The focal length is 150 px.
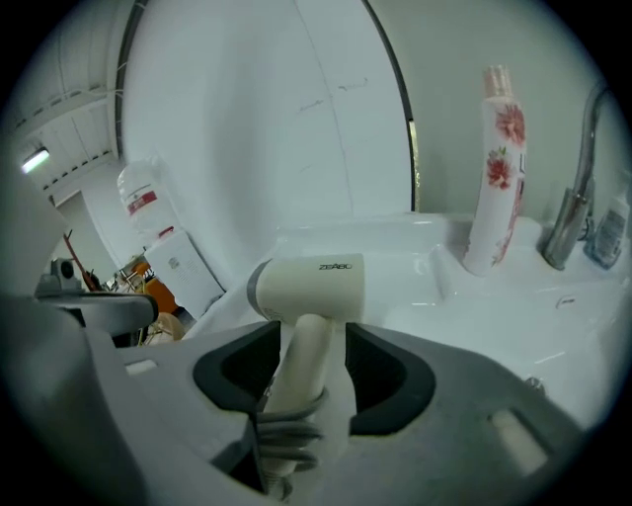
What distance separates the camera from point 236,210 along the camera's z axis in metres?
0.40

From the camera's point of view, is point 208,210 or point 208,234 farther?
point 208,234

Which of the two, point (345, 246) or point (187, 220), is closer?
point (345, 246)

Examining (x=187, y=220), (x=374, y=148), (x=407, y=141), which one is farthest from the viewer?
(x=187, y=220)

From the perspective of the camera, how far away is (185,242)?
2.422 ft

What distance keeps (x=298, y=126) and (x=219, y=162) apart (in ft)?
0.86

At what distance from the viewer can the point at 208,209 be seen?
1.556ft

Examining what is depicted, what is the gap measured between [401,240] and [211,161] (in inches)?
19.80

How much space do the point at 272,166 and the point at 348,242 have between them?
21.1 cm

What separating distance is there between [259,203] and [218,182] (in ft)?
0.57

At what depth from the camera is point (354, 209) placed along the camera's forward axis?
0.799ft

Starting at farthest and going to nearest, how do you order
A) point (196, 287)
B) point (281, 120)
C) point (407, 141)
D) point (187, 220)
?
point (196, 287) > point (187, 220) > point (281, 120) > point (407, 141)

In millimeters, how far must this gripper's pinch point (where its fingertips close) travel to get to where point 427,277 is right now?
157

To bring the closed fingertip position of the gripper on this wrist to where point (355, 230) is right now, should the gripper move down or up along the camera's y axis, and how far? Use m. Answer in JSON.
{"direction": "up", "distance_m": 0.088}

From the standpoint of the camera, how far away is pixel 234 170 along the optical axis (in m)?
0.32

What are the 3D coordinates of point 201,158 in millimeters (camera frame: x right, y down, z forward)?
(-345, -288, 347)

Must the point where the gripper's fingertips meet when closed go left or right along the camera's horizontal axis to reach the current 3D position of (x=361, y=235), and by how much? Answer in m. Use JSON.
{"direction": "right", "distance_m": 0.084}

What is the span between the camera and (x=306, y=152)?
0.22 metres

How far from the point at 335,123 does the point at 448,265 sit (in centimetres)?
25.0

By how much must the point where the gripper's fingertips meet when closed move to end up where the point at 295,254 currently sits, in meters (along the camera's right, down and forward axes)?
(-0.029, -0.049, 0.179)

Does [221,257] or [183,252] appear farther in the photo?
[183,252]

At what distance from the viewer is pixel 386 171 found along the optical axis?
186mm

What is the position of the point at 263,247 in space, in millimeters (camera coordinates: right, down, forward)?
(-152, -15, 430)

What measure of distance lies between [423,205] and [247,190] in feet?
1.37

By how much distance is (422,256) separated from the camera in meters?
0.18

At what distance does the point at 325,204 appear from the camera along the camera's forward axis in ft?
0.86

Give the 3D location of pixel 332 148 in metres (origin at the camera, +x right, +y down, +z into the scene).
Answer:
(0.028, -0.160, 0.202)
